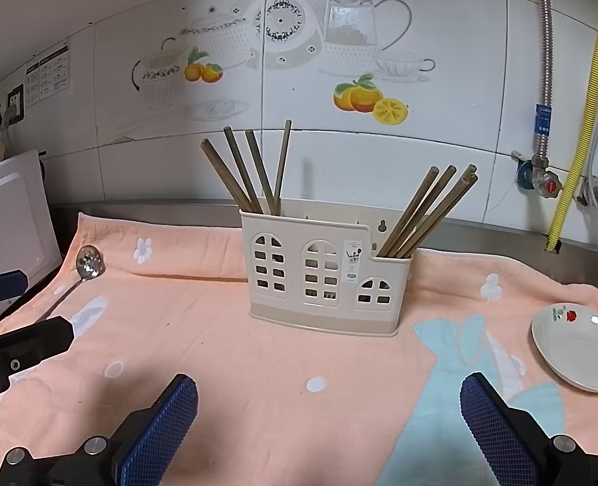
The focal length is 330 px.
the cream utensil holder at pixel (322, 274) camera range: 0.360 m
depth at the surface at (214, 310): 0.427 m
the surface at (243, 108) → the cream utensil holder at pixel (322, 274) length: 0.266 m
the surface at (296, 126)/the slotted metal spoon at pixel (86, 266) farther from lens: The slotted metal spoon at pixel (86, 266)
the surface at (543, 282) z distance from camera: 0.384 m
camera-to-surface at (216, 75) distance: 0.426 m
range the surface at (266, 97) to the slotted metal spoon at pixel (86, 266): 0.425 m
the surface at (216, 75)–the surface at (296, 126) distance: 0.146 m
